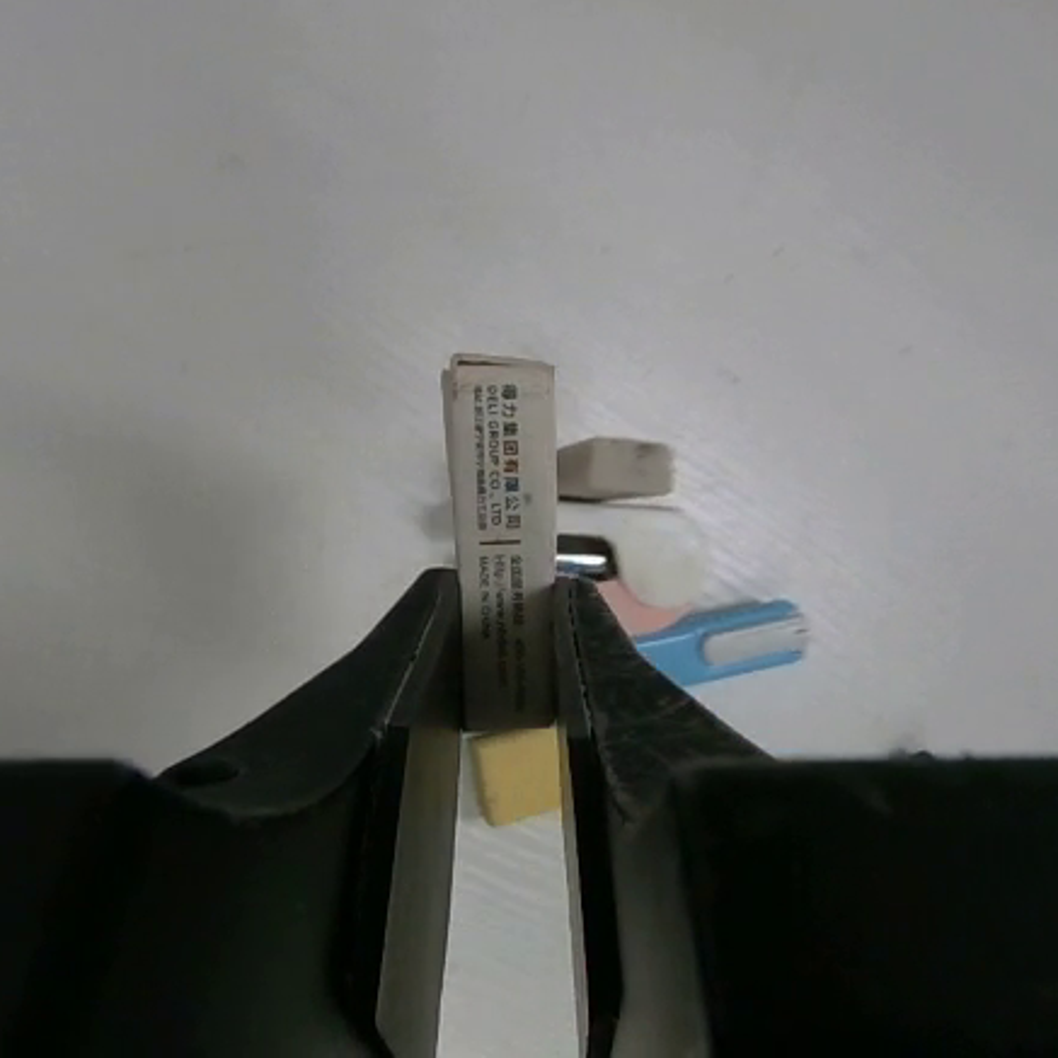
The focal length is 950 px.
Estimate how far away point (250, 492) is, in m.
0.239
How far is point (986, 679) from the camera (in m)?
0.307
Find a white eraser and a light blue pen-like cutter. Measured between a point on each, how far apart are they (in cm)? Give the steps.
White eraser: pixel (499, 403), depth ≈ 14.0 cm
Light blue pen-like cutter: pixel (759, 635), depth ≈ 26.8 cm
Offset in the image plane ≈ 8.6 cm
Depth offset = 26.8 - 14.0 = 12.8 cm
Straight-line distance = √(offset in the image plane² + depth offset²) = √(8.6² + 12.8²) = 15.4 cm
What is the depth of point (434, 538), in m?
0.253
